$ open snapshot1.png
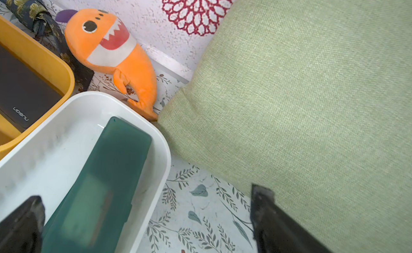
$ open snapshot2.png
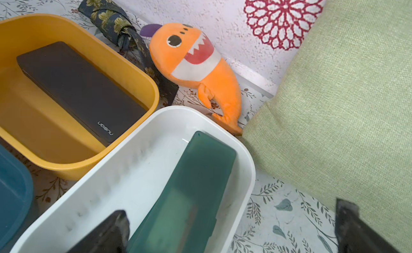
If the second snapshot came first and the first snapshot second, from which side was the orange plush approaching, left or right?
right
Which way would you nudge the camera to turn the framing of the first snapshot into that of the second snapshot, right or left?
left
